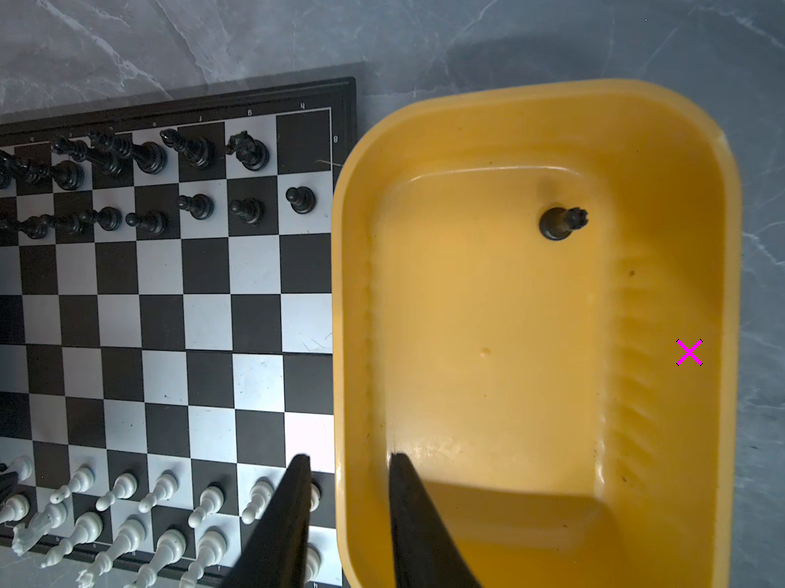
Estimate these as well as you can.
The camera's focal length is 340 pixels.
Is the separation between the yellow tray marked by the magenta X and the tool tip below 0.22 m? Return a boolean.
true
